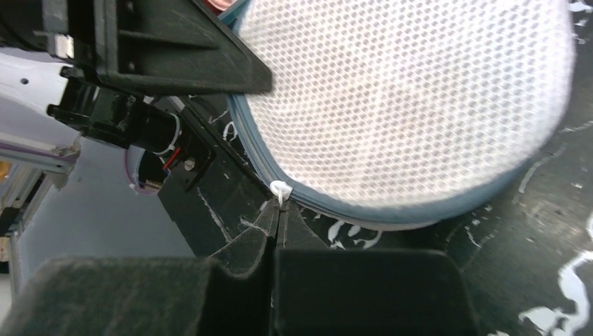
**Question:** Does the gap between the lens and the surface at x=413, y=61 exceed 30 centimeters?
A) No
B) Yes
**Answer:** A

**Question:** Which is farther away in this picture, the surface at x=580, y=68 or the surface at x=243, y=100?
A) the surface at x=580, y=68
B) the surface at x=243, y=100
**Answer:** A

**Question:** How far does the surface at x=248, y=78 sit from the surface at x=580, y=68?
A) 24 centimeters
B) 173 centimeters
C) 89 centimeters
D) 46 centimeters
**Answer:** A

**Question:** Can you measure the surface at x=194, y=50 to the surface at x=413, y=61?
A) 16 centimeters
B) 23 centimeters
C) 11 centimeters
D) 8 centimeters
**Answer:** C

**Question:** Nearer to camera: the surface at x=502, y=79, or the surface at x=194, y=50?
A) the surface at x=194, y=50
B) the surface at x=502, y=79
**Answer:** B

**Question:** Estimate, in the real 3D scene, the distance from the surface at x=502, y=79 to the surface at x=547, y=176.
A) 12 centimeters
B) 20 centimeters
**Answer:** A

